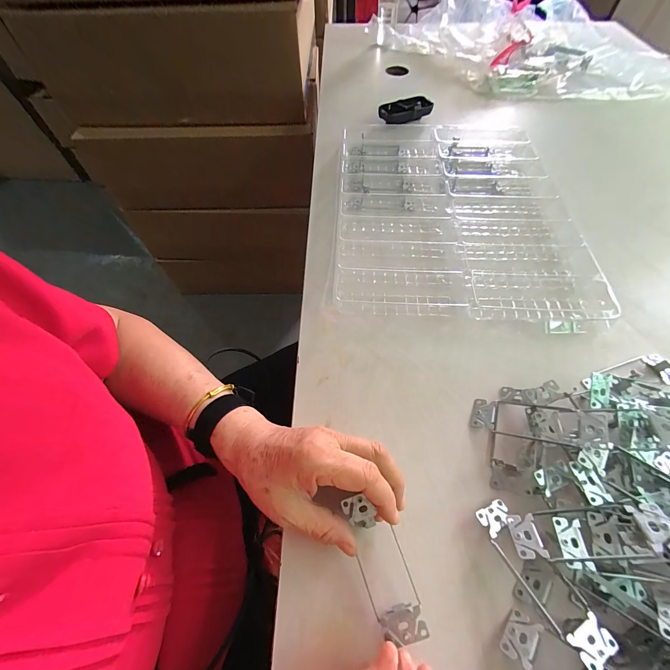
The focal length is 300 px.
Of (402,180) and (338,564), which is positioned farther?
(402,180)

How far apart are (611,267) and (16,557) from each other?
0.637 metres

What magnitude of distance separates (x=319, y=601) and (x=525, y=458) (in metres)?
0.225

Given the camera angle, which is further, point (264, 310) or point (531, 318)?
point (264, 310)

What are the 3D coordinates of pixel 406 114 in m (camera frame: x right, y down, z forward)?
(0.144, -0.441, 0.610)

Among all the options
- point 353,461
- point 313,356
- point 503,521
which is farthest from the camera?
point 313,356

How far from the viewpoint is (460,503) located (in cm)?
28.2

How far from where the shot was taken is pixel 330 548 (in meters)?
0.263

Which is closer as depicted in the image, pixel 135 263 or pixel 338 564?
pixel 338 564

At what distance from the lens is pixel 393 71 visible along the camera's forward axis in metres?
0.746

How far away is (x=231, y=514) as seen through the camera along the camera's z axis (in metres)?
0.359

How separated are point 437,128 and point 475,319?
0.394 meters

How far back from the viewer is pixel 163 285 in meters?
1.376

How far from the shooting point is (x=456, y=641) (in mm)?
236

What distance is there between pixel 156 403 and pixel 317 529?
199mm

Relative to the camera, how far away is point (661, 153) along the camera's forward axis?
1.881ft

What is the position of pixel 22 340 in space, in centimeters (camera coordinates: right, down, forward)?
(-19.7, 0.3, 19.2)

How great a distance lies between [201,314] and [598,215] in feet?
4.418

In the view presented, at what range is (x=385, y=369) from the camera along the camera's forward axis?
1.155 ft

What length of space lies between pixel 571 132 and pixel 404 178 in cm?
42.1

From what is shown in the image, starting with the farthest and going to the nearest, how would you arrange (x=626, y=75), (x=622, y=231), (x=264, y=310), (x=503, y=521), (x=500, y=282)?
(x=264, y=310) → (x=626, y=75) → (x=622, y=231) → (x=500, y=282) → (x=503, y=521)

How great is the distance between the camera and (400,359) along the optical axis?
35.6 centimetres

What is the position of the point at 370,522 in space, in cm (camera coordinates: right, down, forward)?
(3.1, 16.2, 26.4)
